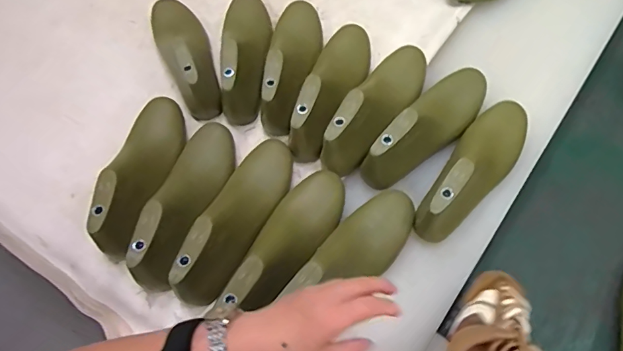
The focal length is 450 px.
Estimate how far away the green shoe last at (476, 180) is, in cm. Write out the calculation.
Opposite edges: (522, 107), (419, 236)
Real size ~ 23.5 cm
Apparent size = sqrt((522 - 419)**2 + (236 - 107)**2) = 165 px
Distance from the camera = focal length * real size / apparent size = 450 * 23.5 / 165 = 64.1 cm
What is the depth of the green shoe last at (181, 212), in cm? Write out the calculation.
Opposite edges: (223, 125), (137, 283)
Real size ~ 25.6 cm
Apparent size = sqrt((223 - 137)**2 + (283 - 125)**2) = 180 px
Distance from the camera = focal length * real size / apparent size = 450 * 25.6 / 180 = 64.0 cm
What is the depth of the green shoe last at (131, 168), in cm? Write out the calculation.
Opposite edges: (176, 102), (97, 246)
Real size ~ 23.5 cm
Apparent size = sqrt((176 - 97)**2 + (246 - 102)**2) = 164 px
Distance from the camera = focal length * real size / apparent size = 450 * 23.5 / 164 = 64.5 cm
